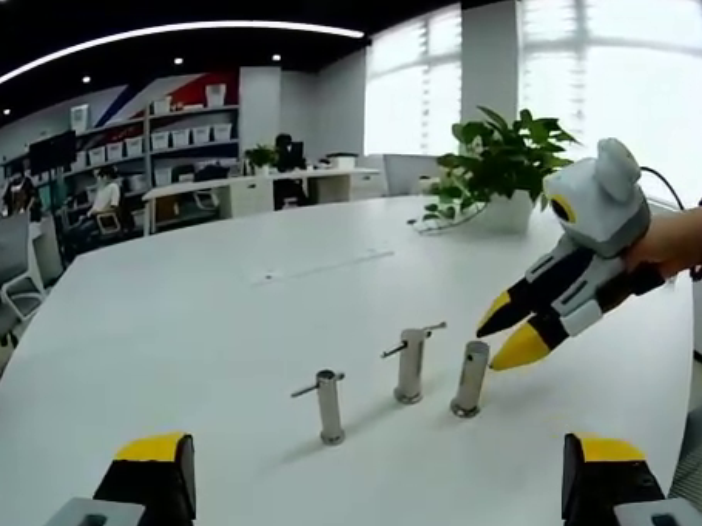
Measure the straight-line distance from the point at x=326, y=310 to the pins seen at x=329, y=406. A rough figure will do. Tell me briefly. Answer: Around 22 cm.
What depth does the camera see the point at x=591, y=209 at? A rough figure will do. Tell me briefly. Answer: Looks like 18 cm.
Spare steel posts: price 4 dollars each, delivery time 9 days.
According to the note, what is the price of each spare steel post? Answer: 4 dollars
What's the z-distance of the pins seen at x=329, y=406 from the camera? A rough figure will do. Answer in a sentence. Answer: The camera is 21 cm from the pins seen at x=329, y=406.
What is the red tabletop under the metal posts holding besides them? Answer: The tabletop is white, not red; it also holds a potted plant.
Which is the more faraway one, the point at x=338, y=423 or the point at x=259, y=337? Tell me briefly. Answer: the point at x=259, y=337
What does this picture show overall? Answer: A hand-held gripper with yellow-tipped fingers reaches toward one of three small metal posts on a white table in an office, with a potted plant and shelves behind.
